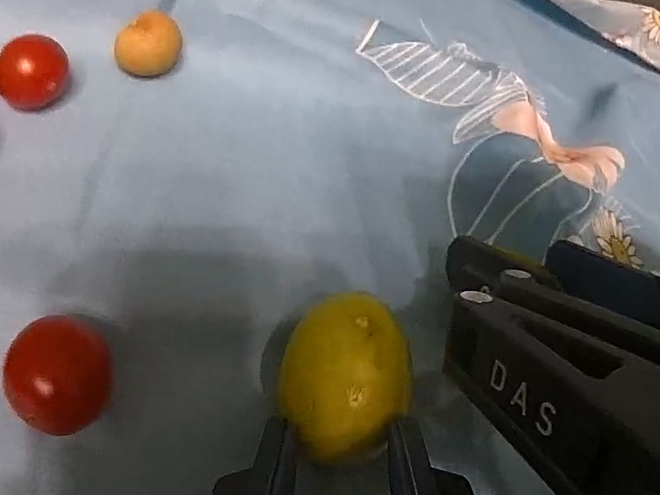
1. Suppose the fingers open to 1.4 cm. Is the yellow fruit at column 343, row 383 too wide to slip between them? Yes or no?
yes
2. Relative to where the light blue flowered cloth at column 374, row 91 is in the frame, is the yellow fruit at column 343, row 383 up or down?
down
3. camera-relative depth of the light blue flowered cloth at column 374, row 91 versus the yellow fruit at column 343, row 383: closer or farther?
farther
